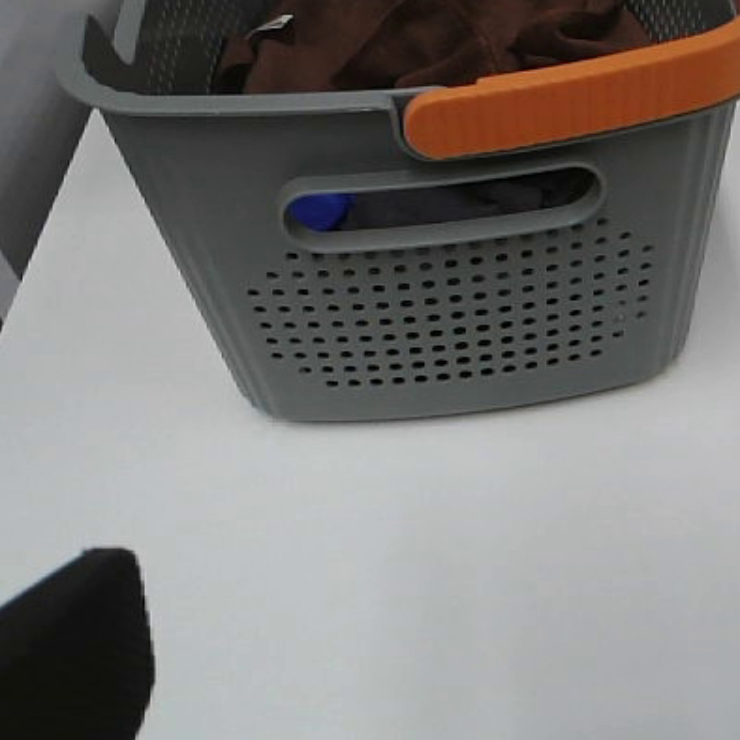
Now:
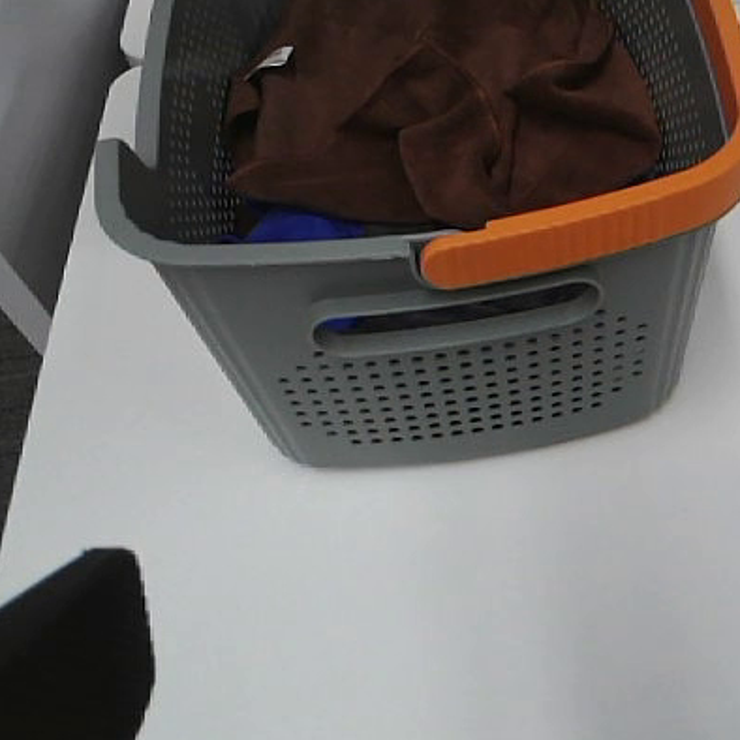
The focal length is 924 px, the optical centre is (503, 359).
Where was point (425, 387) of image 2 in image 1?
[408, 310]
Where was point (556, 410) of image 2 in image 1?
[552, 355]
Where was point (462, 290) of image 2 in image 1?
[450, 167]
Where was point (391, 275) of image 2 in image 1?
[373, 148]
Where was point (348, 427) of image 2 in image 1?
[323, 362]
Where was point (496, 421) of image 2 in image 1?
[486, 364]
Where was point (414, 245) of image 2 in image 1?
[397, 100]
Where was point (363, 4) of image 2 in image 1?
out of view
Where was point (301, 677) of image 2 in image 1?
[255, 636]
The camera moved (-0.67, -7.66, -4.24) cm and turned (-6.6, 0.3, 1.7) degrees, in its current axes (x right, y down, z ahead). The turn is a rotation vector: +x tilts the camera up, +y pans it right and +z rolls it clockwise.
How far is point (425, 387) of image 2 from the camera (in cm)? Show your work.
Match in image 1: (408, 310)
Lens distortion: small
Corrected for the turn = (408, 310) rotated by (6.6, -0.3, -1.7) degrees = (399, 205)
Disparity in y = 205 - 387 = -182 px
Pixels from centre = 205 - 359 = -154 px
Depth = (focal length * move down - pixels from centre * move ahead) / disparity = (924 * (-7.66) - (-154) * (-4.24)) / (-182) = (-7077.84 - 652.96) / (-182) = -7730.8 / (-182) = 42.5 cm
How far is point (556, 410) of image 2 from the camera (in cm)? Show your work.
Match in image 1: (552, 355)
Lens distortion: small
Corrected for the turn = (552, 355) rotated by (6.6, -0.3, -1.7) degrees = (546, 247)
Disparity in y = 247 - 410 = -163 px
Pixels from centre = 247 - 359 = -112 px
Depth = (focal length * move down - pixels from centre * move ahead) / disparity = (924 * (-7.66) - (-112) * (-4.24)) / (-163) = (-7077.84 - 474.88) / (-163) = -7552.72 / (-163) = 46.3 cm
